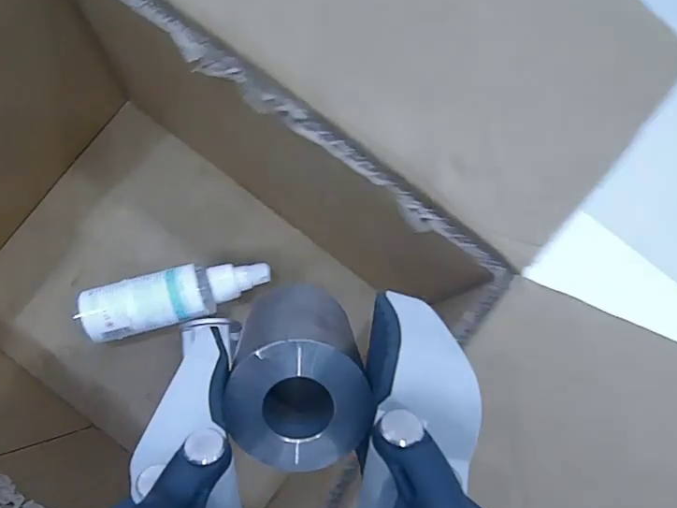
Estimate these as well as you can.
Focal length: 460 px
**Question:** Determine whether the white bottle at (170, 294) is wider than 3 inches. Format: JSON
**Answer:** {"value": false}

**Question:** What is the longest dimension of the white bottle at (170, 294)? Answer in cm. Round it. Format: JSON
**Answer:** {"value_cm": 14}

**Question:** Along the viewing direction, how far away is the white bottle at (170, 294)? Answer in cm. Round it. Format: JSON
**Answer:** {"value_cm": 32}

